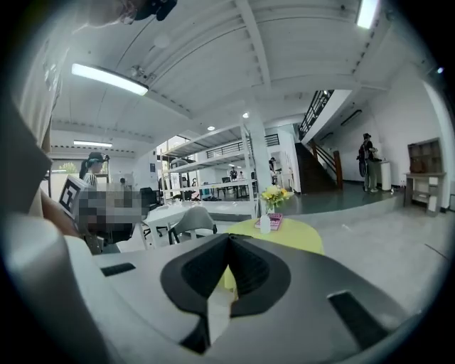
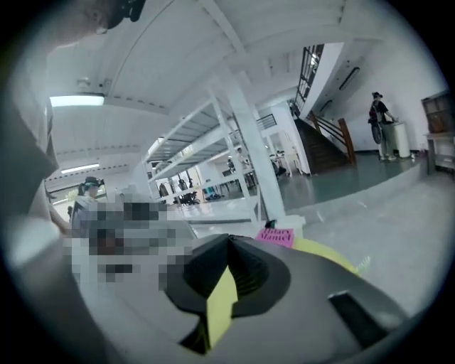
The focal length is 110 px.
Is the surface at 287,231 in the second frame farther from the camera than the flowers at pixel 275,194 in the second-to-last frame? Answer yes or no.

no

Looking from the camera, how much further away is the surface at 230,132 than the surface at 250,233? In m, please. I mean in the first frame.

about 1.04 metres

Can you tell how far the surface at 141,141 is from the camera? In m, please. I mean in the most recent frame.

about 2.74 metres

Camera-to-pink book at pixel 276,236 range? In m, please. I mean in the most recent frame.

about 0.40 metres

